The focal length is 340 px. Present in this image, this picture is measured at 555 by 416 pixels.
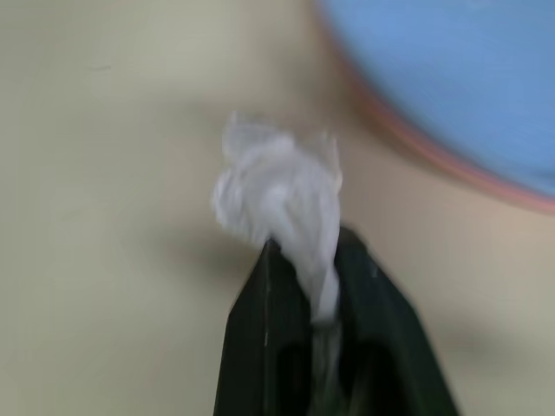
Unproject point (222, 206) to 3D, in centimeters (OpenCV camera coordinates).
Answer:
(-1.3, -0.1, 8.7)

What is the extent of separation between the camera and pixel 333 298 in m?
0.064

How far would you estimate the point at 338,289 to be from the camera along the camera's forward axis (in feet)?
0.212

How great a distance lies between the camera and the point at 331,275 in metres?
0.066

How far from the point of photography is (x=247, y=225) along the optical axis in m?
0.081

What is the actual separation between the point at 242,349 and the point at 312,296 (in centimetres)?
1.6

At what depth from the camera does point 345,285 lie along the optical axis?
62 mm

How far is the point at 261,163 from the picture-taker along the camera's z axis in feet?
0.283

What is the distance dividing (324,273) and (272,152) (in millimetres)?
35

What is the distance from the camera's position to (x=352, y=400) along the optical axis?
60 mm

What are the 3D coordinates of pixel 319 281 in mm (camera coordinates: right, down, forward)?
(9, 14, 66)

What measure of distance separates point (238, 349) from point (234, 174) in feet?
0.149

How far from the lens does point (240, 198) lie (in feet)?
0.275

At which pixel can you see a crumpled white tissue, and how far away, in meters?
(279, 197), 0.076 meters
